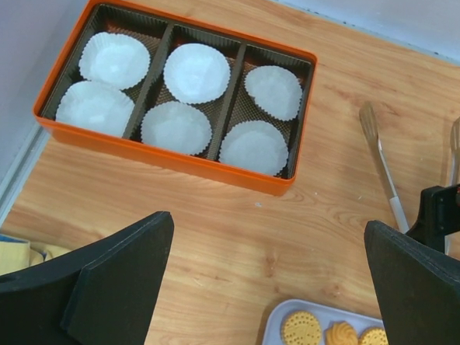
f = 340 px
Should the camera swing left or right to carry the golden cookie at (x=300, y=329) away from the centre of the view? left
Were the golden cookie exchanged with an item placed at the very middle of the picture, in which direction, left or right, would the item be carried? right
